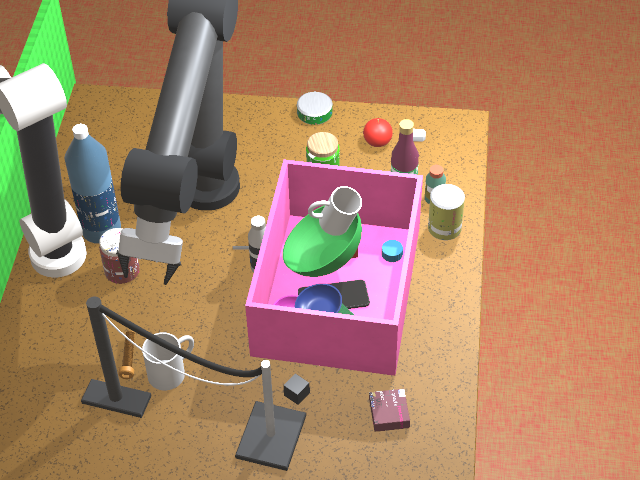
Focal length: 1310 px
**Question:** i need the depth for the can located at 446,211
(in cm)
**Answer:** 281

**Question:** How far does the box located at 389,410 lie from the point of view of this shot? (in cm)
**Answer:** 257

**Question:** I need to know which of point 399,464 and point 441,180 is farther from the camera.
**Answer:** point 441,180

**Question:** How far away from the viewer does the block located at 296,389 sit? (in cm)
**Answer:** 259

**Question:** How far away from the viewer does the bottle located at 91,185 sit? (in cm)
**Answer:** 275

